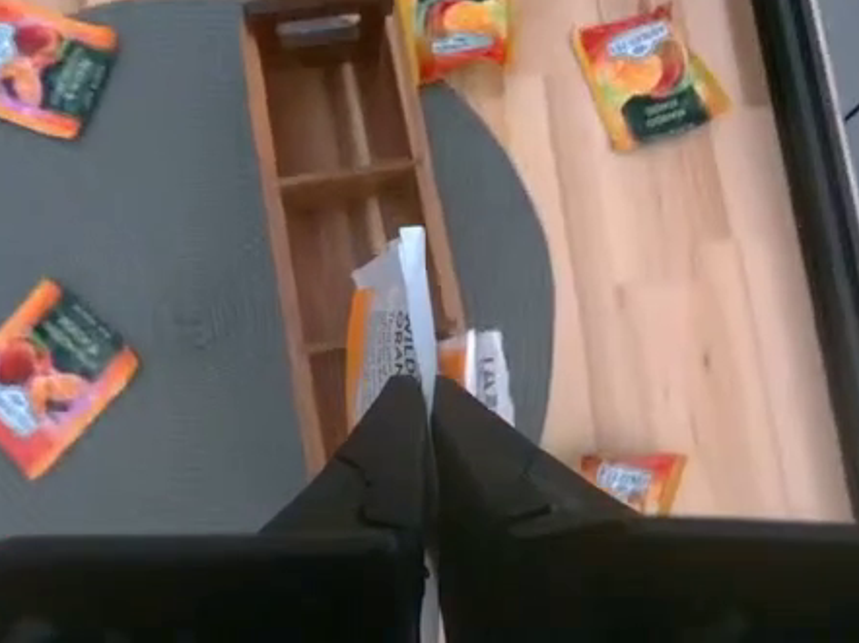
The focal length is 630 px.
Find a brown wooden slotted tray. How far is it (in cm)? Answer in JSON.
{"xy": [331, 88], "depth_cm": 33.7}
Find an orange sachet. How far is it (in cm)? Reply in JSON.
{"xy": [41, 379], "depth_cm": 30.9}
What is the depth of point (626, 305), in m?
0.336
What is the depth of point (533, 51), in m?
0.358
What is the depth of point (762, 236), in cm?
34.6
